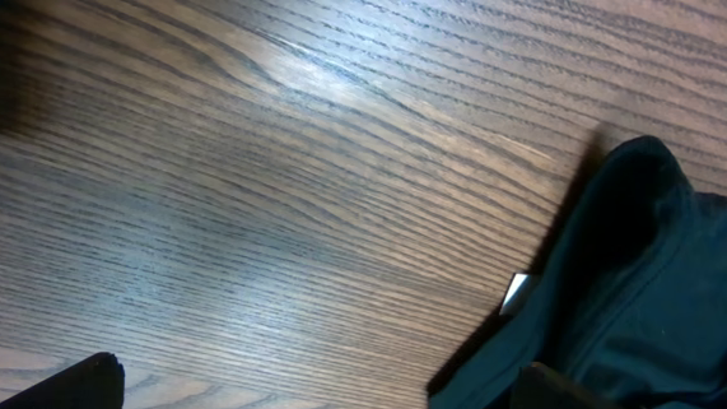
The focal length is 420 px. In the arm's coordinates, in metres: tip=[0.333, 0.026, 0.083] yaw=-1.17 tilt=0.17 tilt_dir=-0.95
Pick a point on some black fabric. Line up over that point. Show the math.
Black fabric: at (620, 319)
Spot straight below the gripper: (284, 222)
Gap right in the picture ~ 0.179 m
Gap up in the picture ~ -0.063 m
Picture right, in the arm's axes = (cos(yaw), sin(yaw)) = (cos(-1.17), sin(-1.17)) = (0.390, -0.921)
Picture up, in the arm's axes = (-sin(yaw), cos(yaw)) = (0.921, 0.390)
Move = gap right * picture right + gap up * picture up = 0.179 * (0.390, -0.921) + (-0.063) * (0.921, 0.390) = (0.012, -0.189) m
Goal = tip + move = (0.333, 0.026) + (0.012, -0.189) = (0.345, -0.163) m
Length of the move = sqrt(0.012**2 + (-0.189)**2) = 0.189 m
Lined up before the move (within 0.02 m)? 0.189 >= 0.02, so no
